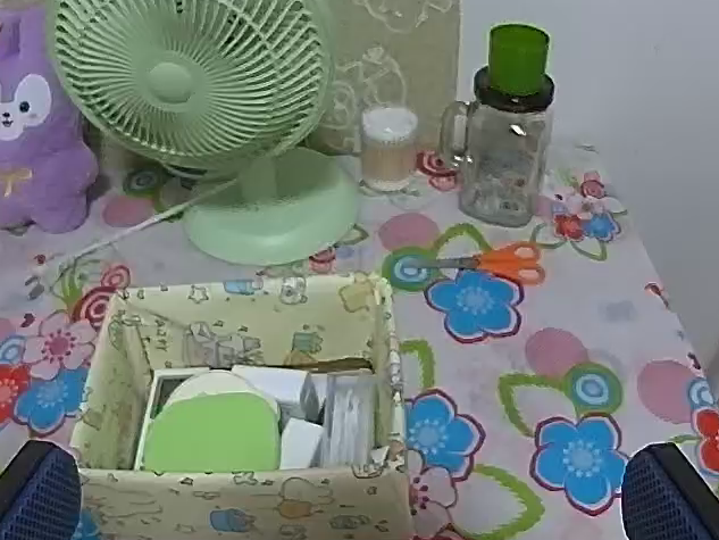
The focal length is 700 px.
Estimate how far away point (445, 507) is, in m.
0.45
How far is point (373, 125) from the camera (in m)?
0.68
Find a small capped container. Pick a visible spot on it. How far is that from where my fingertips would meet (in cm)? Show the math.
Where the fingertips would meet: pixel (355, 448), depth ≈ 12.9 cm
Small capped container: pixel (390, 149), depth ≈ 68.3 cm
Ahead = object depth - fingertip depth = 68.3 - 12.9 = 55.4 cm
Right of the fingertips ≈ 3.9 cm
Down from the fingertips ≈ -14.0 cm
Distance = √(ahead² + right² + down²) = √(55.4² + 3.9² + (-14.0)²) = 57.3 cm
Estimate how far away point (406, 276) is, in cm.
62.3
